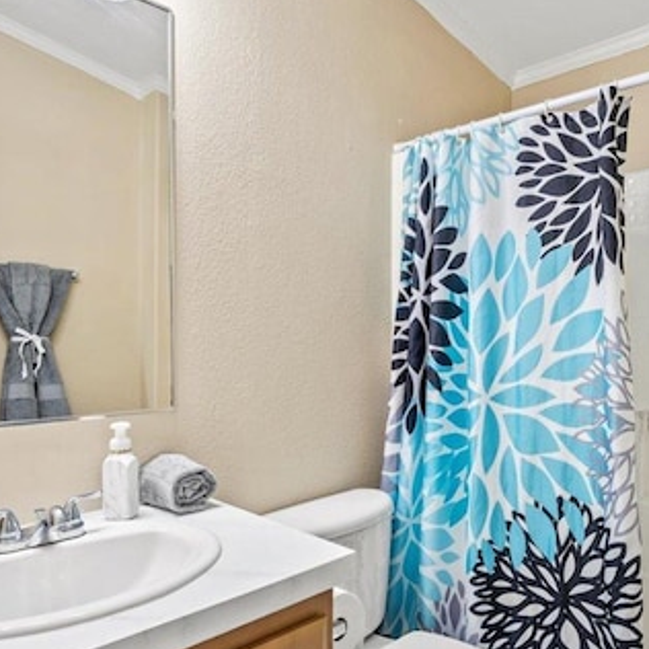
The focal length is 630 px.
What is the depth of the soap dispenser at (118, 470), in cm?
131.2
